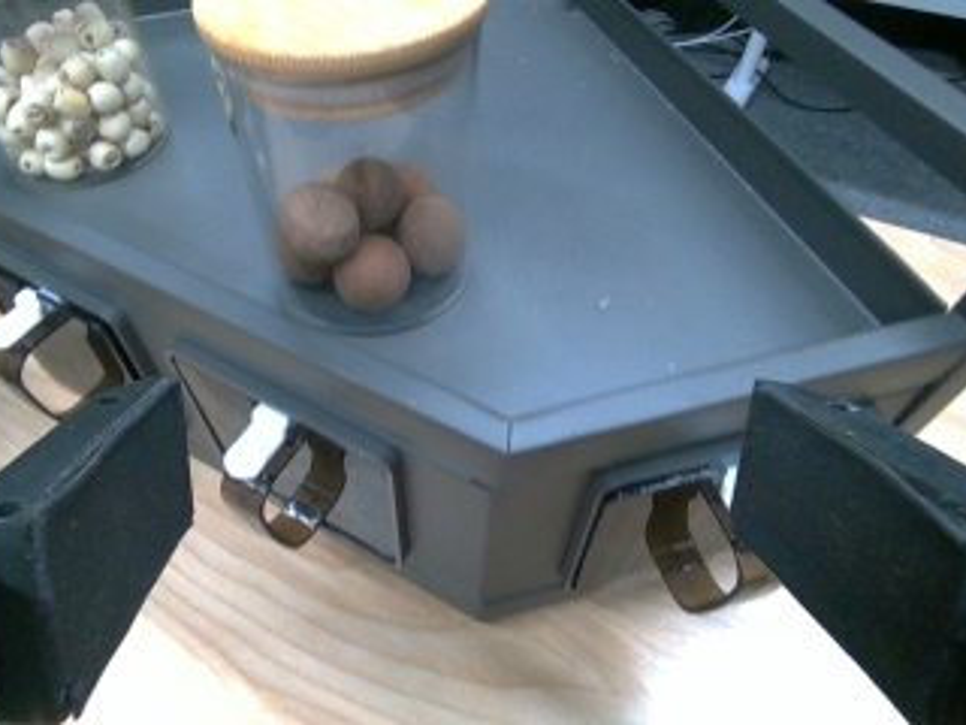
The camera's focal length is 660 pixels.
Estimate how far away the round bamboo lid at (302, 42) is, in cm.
13.5
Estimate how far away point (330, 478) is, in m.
0.216
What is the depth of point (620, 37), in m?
0.291
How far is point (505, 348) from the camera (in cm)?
19.0
